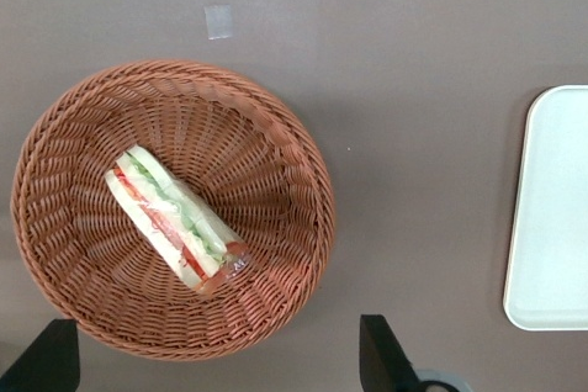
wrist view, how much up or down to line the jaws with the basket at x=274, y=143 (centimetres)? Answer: Up by 0.9 cm
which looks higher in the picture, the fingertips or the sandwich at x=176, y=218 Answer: The sandwich at x=176, y=218
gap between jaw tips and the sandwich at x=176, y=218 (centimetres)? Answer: 23.8 cm
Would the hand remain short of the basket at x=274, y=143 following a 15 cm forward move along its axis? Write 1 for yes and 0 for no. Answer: 1
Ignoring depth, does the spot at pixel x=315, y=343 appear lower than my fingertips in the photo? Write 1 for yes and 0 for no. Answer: 1
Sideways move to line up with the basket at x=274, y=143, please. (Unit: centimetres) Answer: Right by 3.5 cm
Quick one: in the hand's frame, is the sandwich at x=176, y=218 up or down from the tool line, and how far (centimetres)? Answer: Down by 4.4 cm
